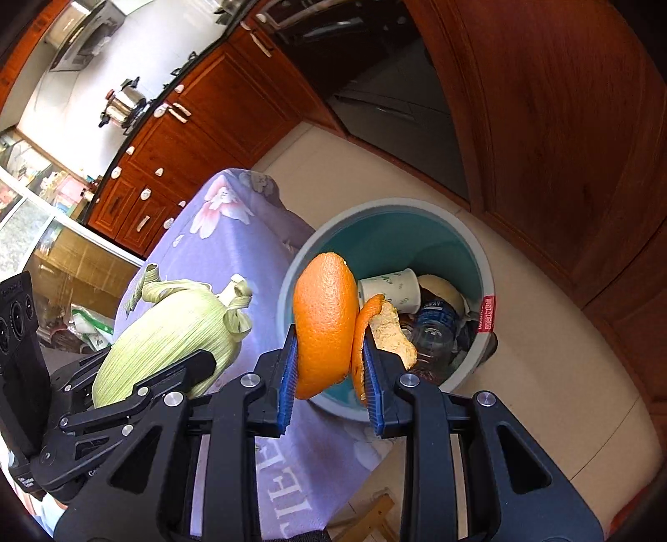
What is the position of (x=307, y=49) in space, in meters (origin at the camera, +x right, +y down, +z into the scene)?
(-0.058, -0.571, 0.487)

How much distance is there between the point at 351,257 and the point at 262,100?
118.6 centimetres

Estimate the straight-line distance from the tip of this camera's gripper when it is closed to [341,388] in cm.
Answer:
17.1

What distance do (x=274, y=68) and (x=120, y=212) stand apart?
108.7 centimetres

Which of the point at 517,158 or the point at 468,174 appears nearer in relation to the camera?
the point at 517,158

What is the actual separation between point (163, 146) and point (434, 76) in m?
1.25

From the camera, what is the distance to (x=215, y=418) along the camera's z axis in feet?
0.19

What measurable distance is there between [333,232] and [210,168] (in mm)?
1202

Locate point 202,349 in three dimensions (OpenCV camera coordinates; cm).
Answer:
(-7.4, 4.8, 13.1)

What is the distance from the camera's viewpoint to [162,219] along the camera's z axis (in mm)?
1215

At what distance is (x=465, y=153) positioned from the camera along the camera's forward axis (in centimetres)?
39.5

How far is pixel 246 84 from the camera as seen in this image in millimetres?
990

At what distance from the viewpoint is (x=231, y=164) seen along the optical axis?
124.6cm

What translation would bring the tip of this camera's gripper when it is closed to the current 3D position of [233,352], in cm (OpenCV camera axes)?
(-6.1, 1.5, 1.5)

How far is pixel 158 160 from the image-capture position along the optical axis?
1011mm

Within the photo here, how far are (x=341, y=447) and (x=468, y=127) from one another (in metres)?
0.47

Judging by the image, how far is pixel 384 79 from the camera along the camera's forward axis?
398mm

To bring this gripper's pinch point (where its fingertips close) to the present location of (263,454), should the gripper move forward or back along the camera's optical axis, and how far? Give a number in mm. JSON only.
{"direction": "forward", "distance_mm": 41}

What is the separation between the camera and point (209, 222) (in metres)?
0.39

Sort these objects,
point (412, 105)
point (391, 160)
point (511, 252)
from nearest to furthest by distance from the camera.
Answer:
1. point (412, 105)
2. point (511, 252)
3. point (391, 160)

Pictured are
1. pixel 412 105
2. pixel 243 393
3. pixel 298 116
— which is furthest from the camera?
pixel 298 116

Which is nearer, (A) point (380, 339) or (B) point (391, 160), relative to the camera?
(A) point (380, 339)

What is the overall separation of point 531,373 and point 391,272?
42.6 centimetres

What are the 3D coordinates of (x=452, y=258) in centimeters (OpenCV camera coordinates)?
(14.3, -1.1, 27.5)

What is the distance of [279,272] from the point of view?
0.37 m

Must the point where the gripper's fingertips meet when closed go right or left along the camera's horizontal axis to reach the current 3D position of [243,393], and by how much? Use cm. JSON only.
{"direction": "left", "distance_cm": 2.8}

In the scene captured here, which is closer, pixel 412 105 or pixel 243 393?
pixel 243 393
